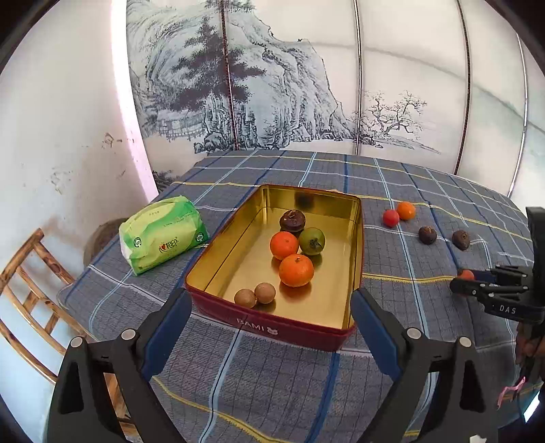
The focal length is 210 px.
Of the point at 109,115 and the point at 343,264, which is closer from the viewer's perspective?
the point at 343,264

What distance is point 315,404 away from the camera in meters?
0.139

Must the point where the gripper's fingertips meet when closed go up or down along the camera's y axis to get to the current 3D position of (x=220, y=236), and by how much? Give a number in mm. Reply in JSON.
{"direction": "up", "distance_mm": 29}

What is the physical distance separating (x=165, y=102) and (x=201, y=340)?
0.936 metres

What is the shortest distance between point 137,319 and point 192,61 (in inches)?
34.81

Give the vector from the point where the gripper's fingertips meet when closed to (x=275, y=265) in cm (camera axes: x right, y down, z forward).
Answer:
(0.6, 1.2, 15.2)

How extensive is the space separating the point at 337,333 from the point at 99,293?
335 millimetres

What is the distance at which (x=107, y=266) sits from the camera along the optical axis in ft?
0.932

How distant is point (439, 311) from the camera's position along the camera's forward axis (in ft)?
0.622

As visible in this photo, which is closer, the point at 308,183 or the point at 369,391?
the point at 369,391

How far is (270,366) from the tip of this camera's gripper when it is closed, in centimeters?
10.5

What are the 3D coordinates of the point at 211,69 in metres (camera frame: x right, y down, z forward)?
(-0.234, -0.630, 0.612)

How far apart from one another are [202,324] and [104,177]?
0.935 meters

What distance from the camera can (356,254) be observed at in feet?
0.867

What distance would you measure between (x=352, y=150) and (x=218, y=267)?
2.414ft

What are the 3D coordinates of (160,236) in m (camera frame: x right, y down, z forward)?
(-0.159, 0.007, 0.272)

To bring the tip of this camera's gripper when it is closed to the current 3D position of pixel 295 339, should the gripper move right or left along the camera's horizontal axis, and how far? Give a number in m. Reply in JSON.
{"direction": "right", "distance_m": 0.024}

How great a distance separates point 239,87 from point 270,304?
2.538 ft

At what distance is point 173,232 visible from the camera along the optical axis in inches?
11.09

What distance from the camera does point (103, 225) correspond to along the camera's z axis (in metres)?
0.738

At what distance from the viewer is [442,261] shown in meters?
0.254

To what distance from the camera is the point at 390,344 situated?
62 mm

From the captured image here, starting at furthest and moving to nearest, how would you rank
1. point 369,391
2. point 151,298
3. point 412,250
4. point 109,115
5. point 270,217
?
point 109,115, point 270,217, point 412,250, point 151,298, point 369,391

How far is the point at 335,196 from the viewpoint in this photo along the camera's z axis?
336 millimetres

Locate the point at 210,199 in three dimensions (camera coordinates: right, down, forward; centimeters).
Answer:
(-13.2, -7.0, 44.1)

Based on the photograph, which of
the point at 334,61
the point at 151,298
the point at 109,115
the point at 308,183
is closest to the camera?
the point at 151,298

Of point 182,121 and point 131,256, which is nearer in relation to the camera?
point 131,256
